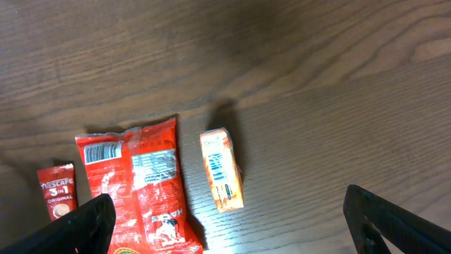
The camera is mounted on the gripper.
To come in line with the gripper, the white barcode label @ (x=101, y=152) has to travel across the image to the right.
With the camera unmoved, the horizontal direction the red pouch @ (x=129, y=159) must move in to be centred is right.
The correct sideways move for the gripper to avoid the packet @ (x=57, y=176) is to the right.
